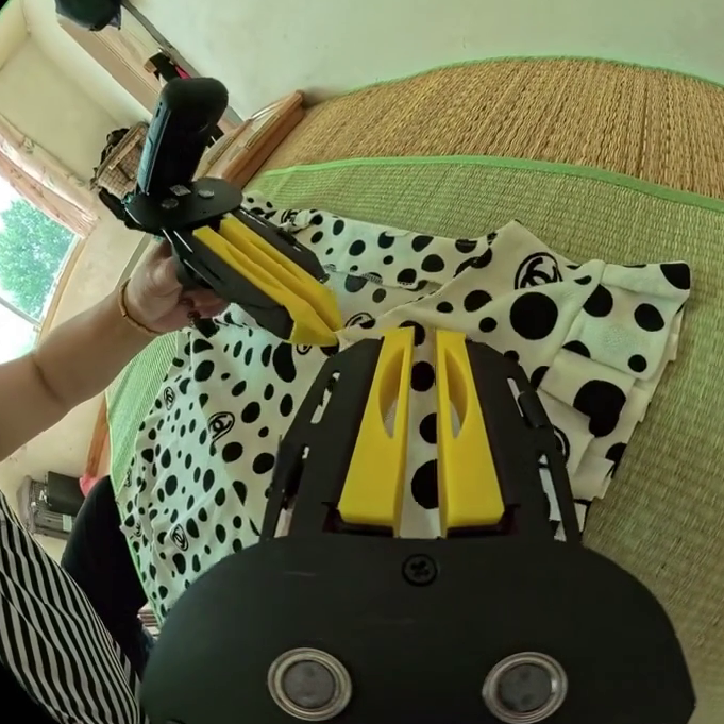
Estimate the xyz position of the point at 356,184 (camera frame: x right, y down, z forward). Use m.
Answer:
(-0.018, -0.277, 0.421)

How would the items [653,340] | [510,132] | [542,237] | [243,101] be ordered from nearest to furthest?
[653,340] < [542,237] < [510,132] < [243,101]

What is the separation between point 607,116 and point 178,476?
0.825 m

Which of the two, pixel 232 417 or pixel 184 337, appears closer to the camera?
pixel 232 417

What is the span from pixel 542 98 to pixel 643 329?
387 millimetres

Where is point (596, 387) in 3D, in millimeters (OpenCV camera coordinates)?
(154, 20, 157)

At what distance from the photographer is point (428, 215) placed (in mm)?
313

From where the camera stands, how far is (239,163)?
714 mm

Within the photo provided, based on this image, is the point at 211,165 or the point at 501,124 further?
the point at 211,165

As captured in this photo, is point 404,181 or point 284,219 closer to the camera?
point 404,181

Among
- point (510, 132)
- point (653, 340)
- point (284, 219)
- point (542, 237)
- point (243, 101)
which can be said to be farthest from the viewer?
point (243, 101)

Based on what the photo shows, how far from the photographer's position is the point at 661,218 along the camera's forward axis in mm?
154

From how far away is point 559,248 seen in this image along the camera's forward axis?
0.212 meters

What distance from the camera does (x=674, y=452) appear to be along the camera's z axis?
0.119 meters

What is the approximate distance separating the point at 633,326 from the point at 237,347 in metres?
0.454

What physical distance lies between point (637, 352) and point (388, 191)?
358 millimetres

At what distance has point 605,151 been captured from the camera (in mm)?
200

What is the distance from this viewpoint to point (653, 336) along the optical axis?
0.457 ft

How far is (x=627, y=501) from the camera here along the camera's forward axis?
13.1 cm

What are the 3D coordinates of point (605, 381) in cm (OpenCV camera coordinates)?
(16.0, 1.6, 15.5)

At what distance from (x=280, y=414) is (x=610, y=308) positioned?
0.328m

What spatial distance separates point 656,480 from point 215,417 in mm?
460

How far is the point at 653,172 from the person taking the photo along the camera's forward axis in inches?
6.44
